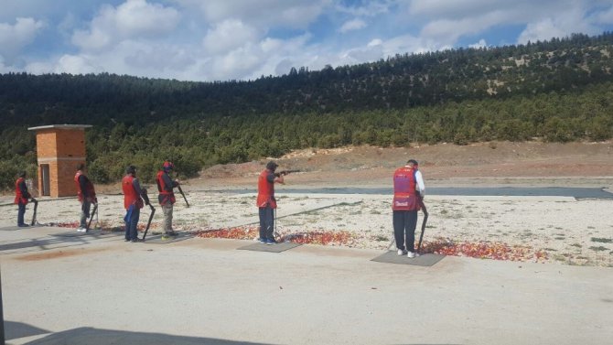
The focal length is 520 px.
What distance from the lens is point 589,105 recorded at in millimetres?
56188

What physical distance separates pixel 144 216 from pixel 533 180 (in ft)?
73.1

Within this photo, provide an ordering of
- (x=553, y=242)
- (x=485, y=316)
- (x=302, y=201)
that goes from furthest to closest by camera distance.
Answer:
(x=302, y=201) → (x=553, y=242) → (x=485, y=316)

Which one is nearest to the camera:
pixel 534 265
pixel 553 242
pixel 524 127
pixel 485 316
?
pixel 485 316

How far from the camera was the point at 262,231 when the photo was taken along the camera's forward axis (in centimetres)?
1057

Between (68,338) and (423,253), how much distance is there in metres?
6.03

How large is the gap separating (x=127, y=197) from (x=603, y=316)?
915 centimetres

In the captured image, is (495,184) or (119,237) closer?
(119,237)

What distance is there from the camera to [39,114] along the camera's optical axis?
7875 centimetres

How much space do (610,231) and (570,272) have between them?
4916mm

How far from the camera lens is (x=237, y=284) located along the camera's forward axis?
23.9 ft

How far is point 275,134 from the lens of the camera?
66.3 meters

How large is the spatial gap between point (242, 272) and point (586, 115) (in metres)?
55.3

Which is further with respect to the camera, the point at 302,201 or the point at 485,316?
the point at 302,201

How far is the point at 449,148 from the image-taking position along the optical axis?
49.3m

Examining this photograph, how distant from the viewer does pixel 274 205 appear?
34.4ft

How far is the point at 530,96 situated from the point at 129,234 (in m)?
72.9

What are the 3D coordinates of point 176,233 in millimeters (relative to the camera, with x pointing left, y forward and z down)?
(3007, 12023, 1414)

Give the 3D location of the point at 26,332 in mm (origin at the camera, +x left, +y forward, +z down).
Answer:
(2887, 5367, 1648)

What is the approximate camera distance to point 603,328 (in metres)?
5.14

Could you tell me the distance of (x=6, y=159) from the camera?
5072 centimetres

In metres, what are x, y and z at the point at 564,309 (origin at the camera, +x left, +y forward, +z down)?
(-2.86, 5.76, 1.52)

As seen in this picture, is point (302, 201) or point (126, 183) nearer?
point (126, 183)
